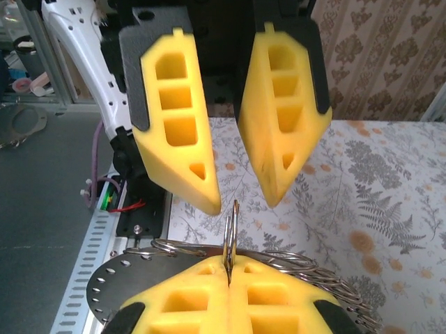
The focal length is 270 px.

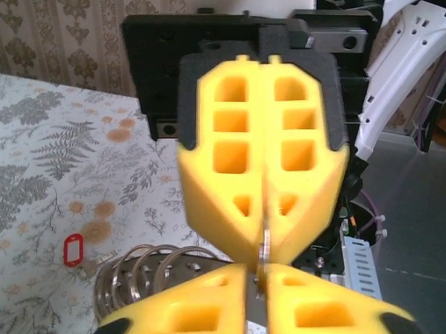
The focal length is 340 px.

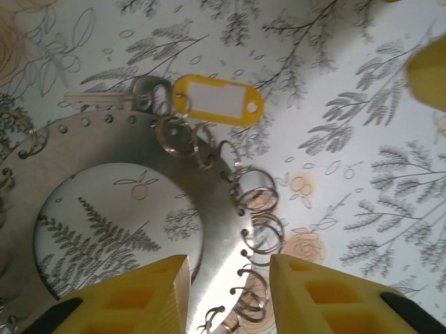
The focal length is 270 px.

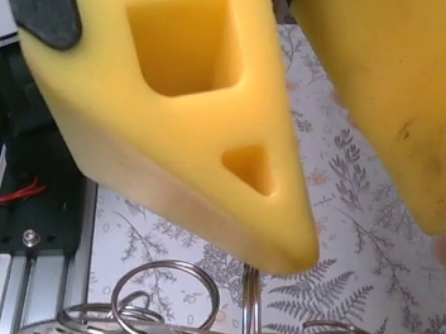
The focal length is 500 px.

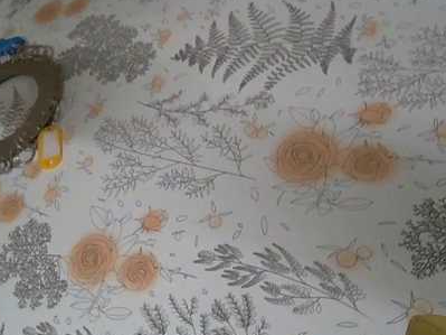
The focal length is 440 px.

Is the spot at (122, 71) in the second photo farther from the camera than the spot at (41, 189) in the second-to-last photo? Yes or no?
yes
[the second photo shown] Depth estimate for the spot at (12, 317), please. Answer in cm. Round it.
38cm
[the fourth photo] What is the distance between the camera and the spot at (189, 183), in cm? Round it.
5cm
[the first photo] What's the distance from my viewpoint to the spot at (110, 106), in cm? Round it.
38cm
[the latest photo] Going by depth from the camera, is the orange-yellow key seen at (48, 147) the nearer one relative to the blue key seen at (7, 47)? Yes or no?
yes
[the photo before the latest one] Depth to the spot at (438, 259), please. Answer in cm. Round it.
43cm
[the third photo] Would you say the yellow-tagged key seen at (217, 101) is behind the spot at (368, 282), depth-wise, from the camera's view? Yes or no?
yes
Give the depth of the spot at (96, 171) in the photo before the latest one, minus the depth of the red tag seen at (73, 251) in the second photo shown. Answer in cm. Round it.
-38cm
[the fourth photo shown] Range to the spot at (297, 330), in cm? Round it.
38cm
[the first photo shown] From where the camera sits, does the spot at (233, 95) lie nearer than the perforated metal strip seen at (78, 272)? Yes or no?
yes
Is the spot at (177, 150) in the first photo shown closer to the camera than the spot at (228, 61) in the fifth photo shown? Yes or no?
yes
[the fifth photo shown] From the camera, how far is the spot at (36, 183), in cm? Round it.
37cm
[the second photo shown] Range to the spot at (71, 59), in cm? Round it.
78cm
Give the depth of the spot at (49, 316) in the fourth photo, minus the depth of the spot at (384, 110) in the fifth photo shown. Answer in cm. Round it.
6cm
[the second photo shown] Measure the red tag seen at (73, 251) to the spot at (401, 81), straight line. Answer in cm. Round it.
46cm
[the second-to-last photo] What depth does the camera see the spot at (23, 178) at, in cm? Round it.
44cm
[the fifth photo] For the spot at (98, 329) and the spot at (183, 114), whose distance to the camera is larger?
the spot at (183, 114)
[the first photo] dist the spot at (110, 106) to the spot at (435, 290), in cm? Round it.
54cm
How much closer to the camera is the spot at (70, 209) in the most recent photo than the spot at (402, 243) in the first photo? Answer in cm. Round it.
10cm
